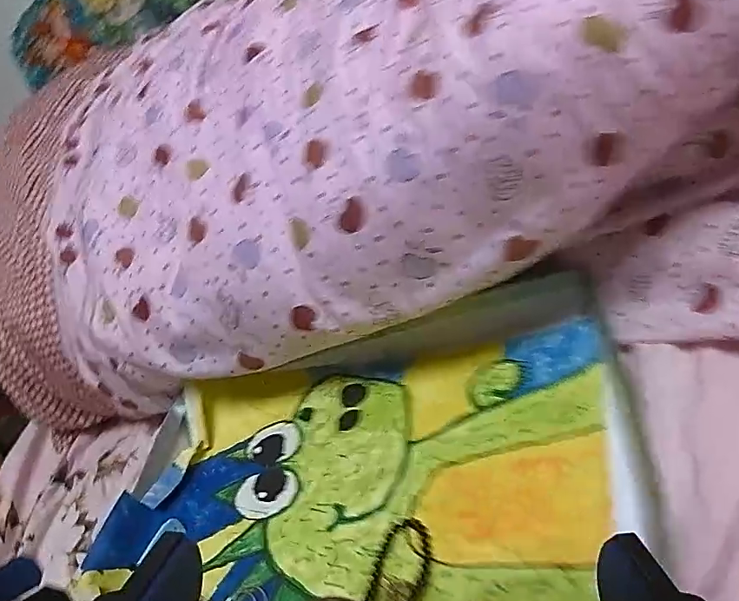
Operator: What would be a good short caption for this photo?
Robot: A colourful picture of a smiling green cartoon creature lies beside a pink patterned pillow, with a dark beaded loop on top of it.
Operator: distance from camera to the spot at pixel (715,408) (millimetres)? Leave out the unit.
Robot: 236
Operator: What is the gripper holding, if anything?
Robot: nothing
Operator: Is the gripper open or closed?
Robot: The gripper is open, with its two dark fingers spread apart.
